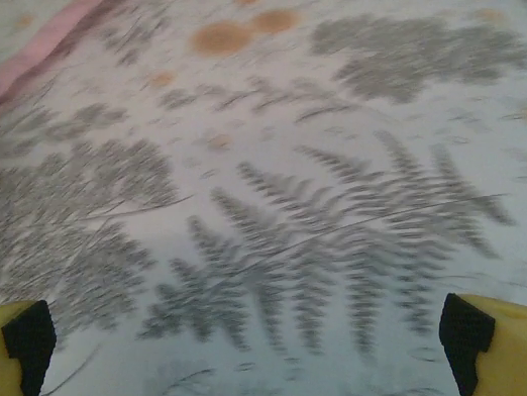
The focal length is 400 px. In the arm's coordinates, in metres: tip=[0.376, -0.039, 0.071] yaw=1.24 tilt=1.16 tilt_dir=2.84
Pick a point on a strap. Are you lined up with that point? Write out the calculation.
Strap: pixel (47, 31)
Spot straight below the gripper: (258, 377)
Offset right in the picture ≈ -0.135 m
Offset up in the picture ≈ 0.214 m
Picture right, in the arm's axes = (cos(yaw), sin(yaw)) = (cos(1.24), sin(1.24)) = (0.325, 0.946)
Picture up, in the arm's axes = (-sin(yaw), cos(yaw)) = (-0.946, 0.325)
Move = offset right · picture right + offset up · picture up = -0.135 · (0.325, 0.946) + 0.214 · (-0.946, 0.325) = (-0.246, -0.058) m
Target = tip + move = (0.376, -0.039) + (-0.246, -0.058) = (0.130, -0.097) m
Distance to move = √((-0.246)² + (-0.058)²) = 0.253 m
Lined up (within 0.02 m)? 0.253 ≥ 0.02, so no
